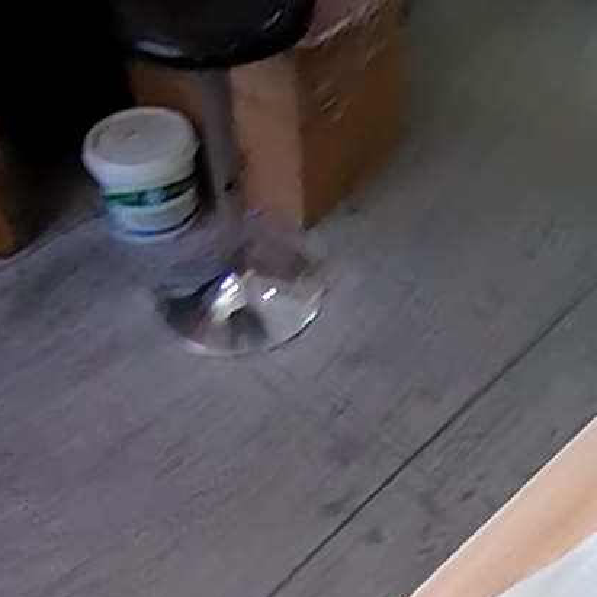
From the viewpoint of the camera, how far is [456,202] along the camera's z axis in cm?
200.5

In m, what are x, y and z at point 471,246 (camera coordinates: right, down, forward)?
(0.393, -0.119, 1.888)

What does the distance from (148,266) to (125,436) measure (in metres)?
0.441

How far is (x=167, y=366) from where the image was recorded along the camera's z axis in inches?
68.47

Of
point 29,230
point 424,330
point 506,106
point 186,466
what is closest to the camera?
point 186,466

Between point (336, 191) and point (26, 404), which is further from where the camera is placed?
point (336, 191)

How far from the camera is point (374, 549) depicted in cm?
142.8

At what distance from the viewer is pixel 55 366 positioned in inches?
69.61

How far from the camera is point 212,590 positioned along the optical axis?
1.377 m

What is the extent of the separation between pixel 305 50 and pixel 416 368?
69.0cm

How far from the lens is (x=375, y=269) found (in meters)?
1.867

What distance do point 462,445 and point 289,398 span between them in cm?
34.6

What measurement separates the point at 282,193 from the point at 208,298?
292 millimetres

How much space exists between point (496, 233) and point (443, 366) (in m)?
0.418

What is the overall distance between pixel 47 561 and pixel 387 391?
693 mm

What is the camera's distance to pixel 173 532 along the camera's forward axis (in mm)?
1451

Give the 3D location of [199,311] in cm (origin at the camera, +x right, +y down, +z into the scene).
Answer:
(-21.5, 2.9, 183.1)

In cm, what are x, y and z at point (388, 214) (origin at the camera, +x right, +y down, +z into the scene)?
(21.7, -20.2, 201.0)

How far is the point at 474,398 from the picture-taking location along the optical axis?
1615mm

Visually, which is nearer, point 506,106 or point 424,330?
point 424,330

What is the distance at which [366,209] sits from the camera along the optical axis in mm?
2042

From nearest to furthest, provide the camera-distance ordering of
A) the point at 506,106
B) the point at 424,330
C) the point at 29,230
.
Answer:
the point at 424,330 < the point at 29,230 < the point at 506,106

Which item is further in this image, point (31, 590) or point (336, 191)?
point (336, 191)
